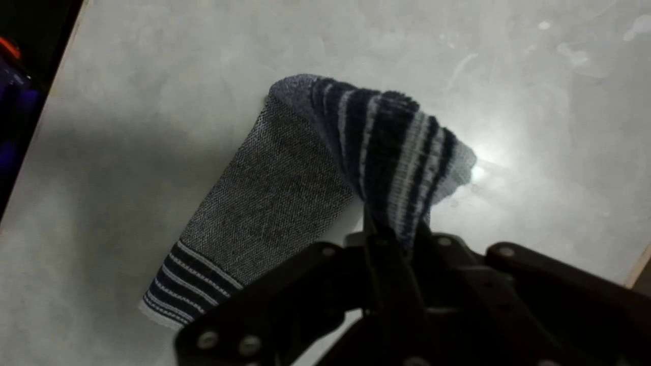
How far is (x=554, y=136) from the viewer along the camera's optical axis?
1.379 feet

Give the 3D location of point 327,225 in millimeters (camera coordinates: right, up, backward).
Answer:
(3, -49, -445)

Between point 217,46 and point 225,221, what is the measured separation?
22.0 centimetres

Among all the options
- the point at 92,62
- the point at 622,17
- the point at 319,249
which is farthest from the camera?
the point at 92,62

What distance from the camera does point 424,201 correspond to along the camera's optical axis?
0.133m

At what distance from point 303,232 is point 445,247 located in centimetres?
33.4

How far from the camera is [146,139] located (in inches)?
19.28

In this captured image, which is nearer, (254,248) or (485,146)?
(485,146)

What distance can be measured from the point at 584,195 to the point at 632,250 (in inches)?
3.17

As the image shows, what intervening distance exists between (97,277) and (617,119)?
0.674 metres

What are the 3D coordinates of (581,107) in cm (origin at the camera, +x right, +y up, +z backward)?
(28.5, 8.6, -41.5)

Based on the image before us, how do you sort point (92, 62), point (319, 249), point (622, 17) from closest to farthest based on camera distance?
point (319, 249)
point (622, 17)
point (92, 62)

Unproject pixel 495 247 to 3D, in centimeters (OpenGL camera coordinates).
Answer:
(5.6, -2.1, -12.3)

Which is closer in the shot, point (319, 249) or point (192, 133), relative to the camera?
point (319, 249)

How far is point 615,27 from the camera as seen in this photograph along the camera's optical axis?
406mm

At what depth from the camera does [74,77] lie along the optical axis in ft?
1.630

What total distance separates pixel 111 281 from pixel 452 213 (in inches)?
18.10

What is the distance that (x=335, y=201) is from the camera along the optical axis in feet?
1.448

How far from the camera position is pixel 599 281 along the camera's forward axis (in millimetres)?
105

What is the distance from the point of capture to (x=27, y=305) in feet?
1.747

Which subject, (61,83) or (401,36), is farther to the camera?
(61,83)

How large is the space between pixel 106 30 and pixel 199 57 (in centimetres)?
13.2

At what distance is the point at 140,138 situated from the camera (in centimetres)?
49.1
